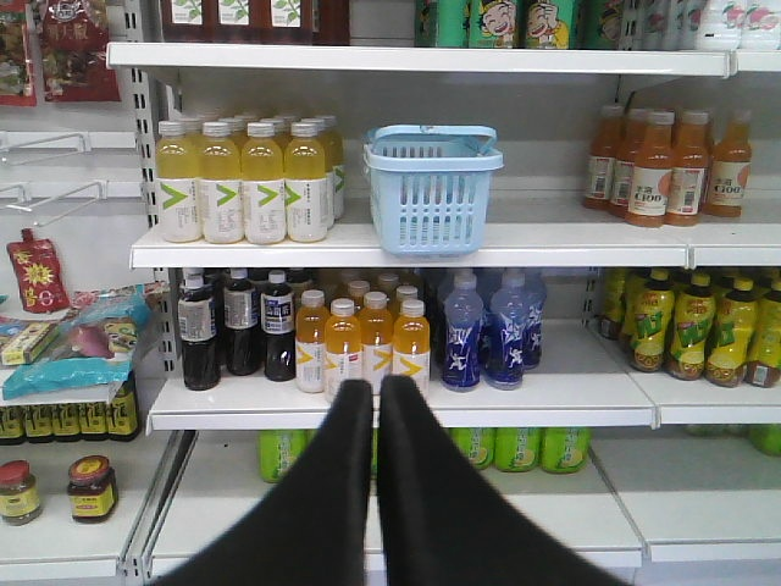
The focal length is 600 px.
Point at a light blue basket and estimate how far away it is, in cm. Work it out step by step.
Location: (433, 189)
Edge pixels: (433, 126), (433, 256)
Span in pixels = 256 − 126 = 130 px
Real span ≈ 19.2 cm
Distance from the camera = focal length × real span ÷ span in pixels = 600 × 19.2 ÷ 130 = 88.6 cm
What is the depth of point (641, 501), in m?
1.204
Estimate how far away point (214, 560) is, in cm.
6.1
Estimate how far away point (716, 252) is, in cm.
97.5
